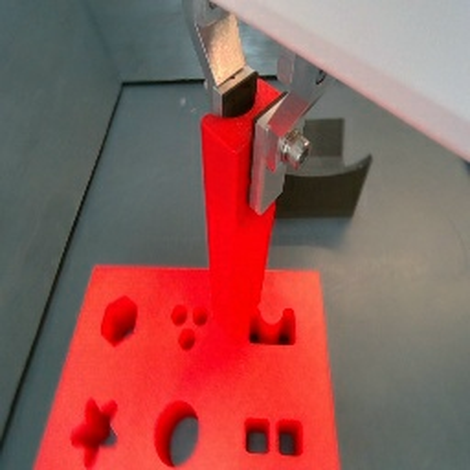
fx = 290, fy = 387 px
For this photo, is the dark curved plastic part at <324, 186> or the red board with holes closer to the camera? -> the red board with holes
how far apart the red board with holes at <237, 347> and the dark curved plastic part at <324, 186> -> 17.3 centimetres
